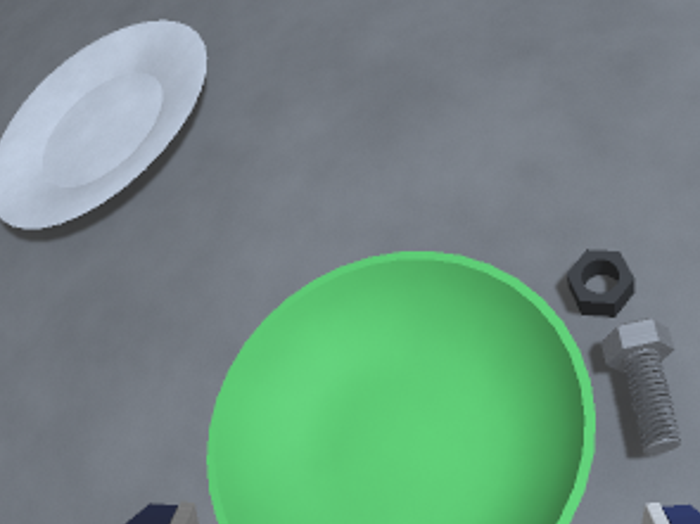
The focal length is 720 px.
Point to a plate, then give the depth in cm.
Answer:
(96, 124), 37.1 cm

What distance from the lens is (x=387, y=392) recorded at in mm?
231

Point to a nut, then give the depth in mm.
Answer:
(594, 269), 227 mm

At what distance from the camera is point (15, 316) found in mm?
321

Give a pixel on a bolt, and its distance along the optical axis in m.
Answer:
(646, 380), 0.192 m

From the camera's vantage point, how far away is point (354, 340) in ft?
0.787

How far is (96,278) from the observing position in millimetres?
313

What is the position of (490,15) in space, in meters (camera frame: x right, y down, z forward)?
(0.063, -0.115, 0.316)

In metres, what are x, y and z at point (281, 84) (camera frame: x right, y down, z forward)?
(-0.034, -0.086, 0.339)

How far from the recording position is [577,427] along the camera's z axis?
0.185m

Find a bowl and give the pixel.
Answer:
[402, 442]

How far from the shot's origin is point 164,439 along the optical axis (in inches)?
10.06

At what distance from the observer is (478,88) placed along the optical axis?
29.3 cm

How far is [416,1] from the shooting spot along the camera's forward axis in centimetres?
34.0
